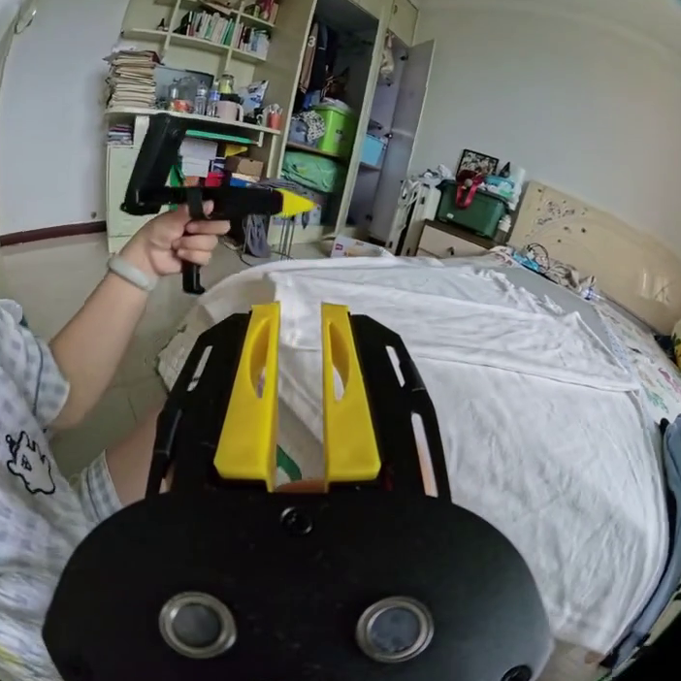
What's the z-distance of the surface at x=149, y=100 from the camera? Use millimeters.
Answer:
The camera is 886 mm from the surface at x=149, y=100.
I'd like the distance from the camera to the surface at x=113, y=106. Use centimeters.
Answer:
Close to 75.8 cm.
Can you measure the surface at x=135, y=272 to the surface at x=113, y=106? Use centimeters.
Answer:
157.4 cm
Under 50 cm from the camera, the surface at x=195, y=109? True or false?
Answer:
false
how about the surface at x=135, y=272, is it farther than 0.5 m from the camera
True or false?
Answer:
false
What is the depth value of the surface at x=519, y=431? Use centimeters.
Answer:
About 17.1 cm from the camera.
